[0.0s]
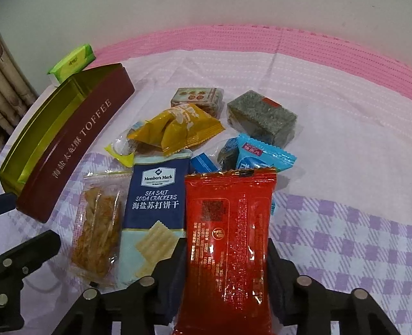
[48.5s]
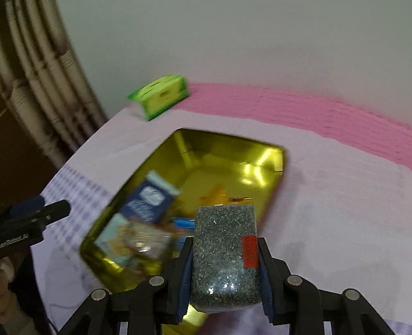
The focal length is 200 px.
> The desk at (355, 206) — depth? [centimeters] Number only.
19.5
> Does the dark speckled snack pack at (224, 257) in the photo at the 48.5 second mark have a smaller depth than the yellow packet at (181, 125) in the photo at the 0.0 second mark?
yes
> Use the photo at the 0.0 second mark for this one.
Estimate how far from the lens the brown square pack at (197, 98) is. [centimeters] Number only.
19.0
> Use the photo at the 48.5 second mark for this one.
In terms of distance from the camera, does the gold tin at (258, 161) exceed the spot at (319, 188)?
yes
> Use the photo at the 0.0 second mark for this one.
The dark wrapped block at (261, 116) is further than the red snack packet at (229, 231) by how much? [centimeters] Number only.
6.1
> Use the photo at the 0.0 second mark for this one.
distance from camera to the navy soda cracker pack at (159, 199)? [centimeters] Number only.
14.3
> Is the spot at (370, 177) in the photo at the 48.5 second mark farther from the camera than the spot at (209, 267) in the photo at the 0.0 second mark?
yes
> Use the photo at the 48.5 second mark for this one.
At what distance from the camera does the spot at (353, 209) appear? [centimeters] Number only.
19.3
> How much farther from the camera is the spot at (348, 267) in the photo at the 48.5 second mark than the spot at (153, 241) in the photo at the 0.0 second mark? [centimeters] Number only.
2.2
